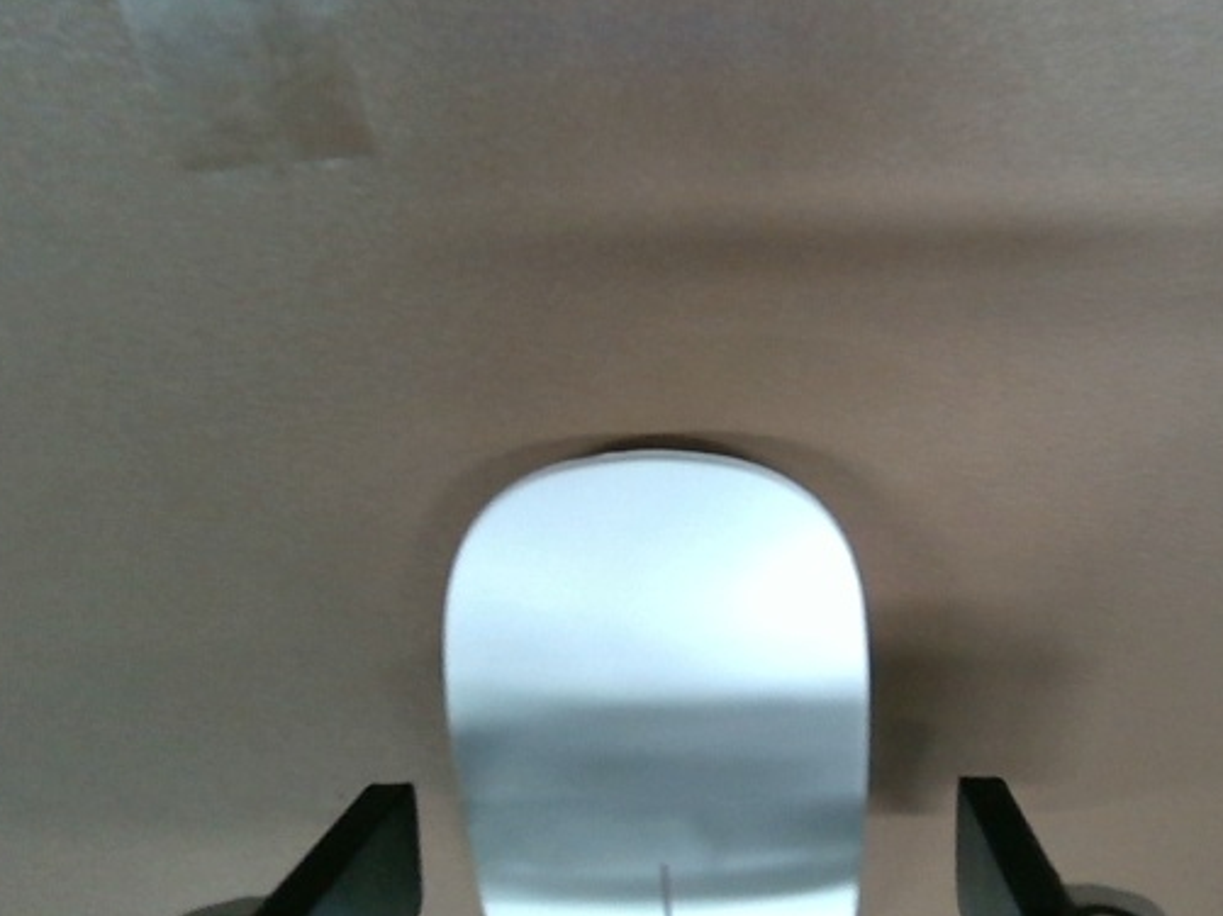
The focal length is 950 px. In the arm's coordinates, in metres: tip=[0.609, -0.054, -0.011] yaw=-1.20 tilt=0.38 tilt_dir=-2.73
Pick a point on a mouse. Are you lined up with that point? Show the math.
Mouse: at (659, 615)
Going straight down, the gripper lands at: (691, 801)
Offset right in the picture ≈ -0.001 m
Offset up in the picture ≈ 0.049 m
Picture right, in the arm's axes = (cos(yaw), sin(yaw)) = (cos(-1.20), sin(-1.20)) = (0.362, -0.932)
Picture up, in the arm's axes = (-sin(yaw), cos(yaw)) = (0.932, 0.362)
Move = offset right * picture right + offset up * picture up = -0.001 * (0.362, -0.932) + 0.049 * (0.932, 0.362) = (0.045, 0.019) m
Target = tip + move = (0.609, -0.054) + (0.045, 0.019) = (0.654, -0.035) m
Length of the move = sqrt(0.045^2 + 0.019^2) = 0.049 m
Lined up (within 0.02 m)? 0.049 >= 0.02, so no
